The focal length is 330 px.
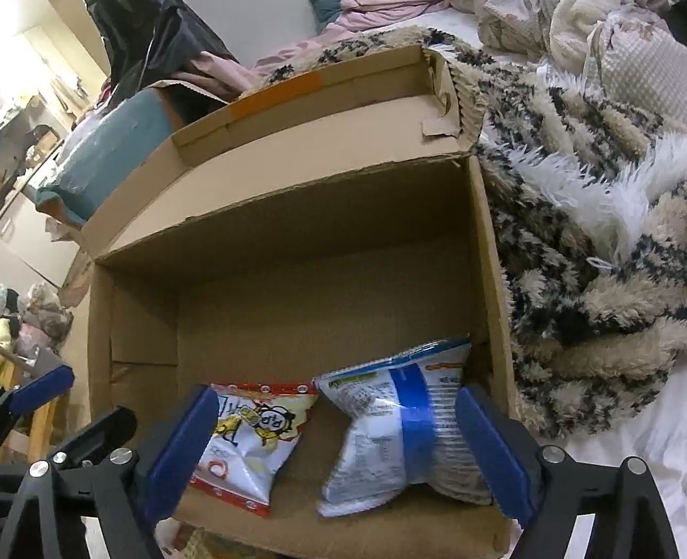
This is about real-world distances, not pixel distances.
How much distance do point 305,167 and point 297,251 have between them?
0.08 metres

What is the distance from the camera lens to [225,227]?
0.19m

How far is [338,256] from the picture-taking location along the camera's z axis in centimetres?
25.6

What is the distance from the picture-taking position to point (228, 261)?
0.25m

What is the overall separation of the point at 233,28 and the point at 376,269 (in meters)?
1.56

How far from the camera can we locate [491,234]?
0.406 feet

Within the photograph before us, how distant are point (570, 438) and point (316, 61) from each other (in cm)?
41.9

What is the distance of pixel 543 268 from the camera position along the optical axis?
0.648 feet

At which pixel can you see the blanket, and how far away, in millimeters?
(617,263), 141 millimeters

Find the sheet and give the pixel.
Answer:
[671, 477]

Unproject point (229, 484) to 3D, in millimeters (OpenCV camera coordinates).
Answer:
(-70, 125, 166)

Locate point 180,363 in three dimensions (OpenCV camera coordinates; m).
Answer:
(-0.160, 0.081, 0.287)

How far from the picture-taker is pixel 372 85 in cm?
26.7

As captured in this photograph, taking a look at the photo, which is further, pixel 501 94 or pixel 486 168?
pixel 501 94

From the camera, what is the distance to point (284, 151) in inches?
8.67

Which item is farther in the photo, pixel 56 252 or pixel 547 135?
pixel 56 252

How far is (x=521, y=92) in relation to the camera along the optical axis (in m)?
0.23

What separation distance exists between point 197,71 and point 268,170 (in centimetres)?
76.8
